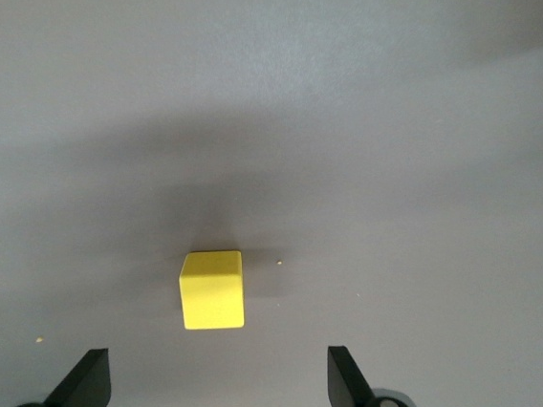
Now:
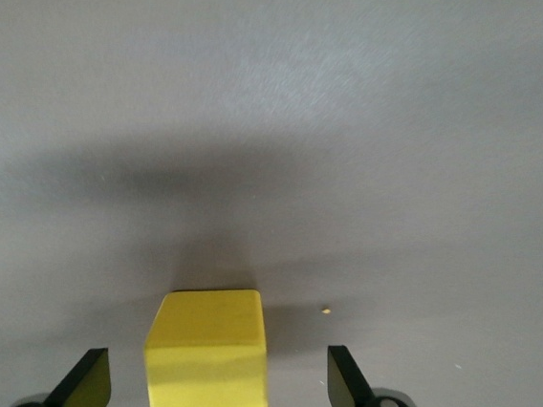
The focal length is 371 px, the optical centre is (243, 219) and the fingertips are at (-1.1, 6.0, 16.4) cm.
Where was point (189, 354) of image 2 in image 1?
[203, 280]
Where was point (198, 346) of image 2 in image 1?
[207, 276]
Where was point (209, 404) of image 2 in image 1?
[214, 307]
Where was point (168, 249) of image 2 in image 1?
[187, 218]
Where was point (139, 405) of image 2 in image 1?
[172, 319]
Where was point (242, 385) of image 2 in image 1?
[230, 296]
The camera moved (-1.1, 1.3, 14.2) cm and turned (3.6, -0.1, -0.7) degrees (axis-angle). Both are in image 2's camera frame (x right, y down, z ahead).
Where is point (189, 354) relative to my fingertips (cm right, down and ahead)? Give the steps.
In image 1: (203, 280)
Lens distortion: small
Without the rotation = (203, 280) rotated by (-3.6, 0.1, 0.7) degrees = (202, 304)
Parallax in y = 304 - 354 = -50 px
Pixels from centre = 304 - 219 = 85 px
Depth = (focal length · move down - pixels from centre · move ahead) / parallax = (371 · 1.3 - 85 · 14.2) / (-50) = (482.3 - 1207) / (-50) = -724.7 / (-50) = 14.5 cm
Right of the camera = (x - centre x) · depth / focal length = (189 - 243) · 14.5 / 371 = -2.1 cm
Down from the camera = (y - centre y) · depth / focal length = (354 - 219) · 14.5 / 371 = 5.3 cm
From the fingertips = (right, down, depth) - fingertips = (-2.1, 5.3, 14.5) - (-1.1, 6.0, 16.4) = (-1.0, -0.7, -1.9) cm
Would closing now pinch that exact spot? yes
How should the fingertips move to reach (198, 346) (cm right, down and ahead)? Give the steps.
In image 1: (207, 276)
Lens distortion: small
Without the rotation = (207, 276) rotated by (-3.6, 0.1, 0.7) degrees = (206, 300)
Parallax in y = 300 - 346 = -46 px
Pixels from centre = 300 - 219 = 81 px
Depth = (focal length · move down - pixels from centre · move ahead) / parallax = (371 · 1.3 - 81 · 14.2) / (-46) = (482.3 - 1150.2) / (-46) = -667.9 / (-46) = 14.5 cm
Right of the camera = (x - centre x) · depth / focal length = (198 - 243) · 14.5 / 371 = -1.8 cm
Down from the camera = (y - centre y) · depth / focal length = (346 - 219) · 14.5 / 371 = 5.0 cm
From the fingertips = (right, down, depth) - fingertips = (-1.8, 5.0, 14.5) - (-1.1, 6.0, 16.4) = (-0.7, -1.0, -1.9) cm
Would closing now pinch that exact spot? maybe
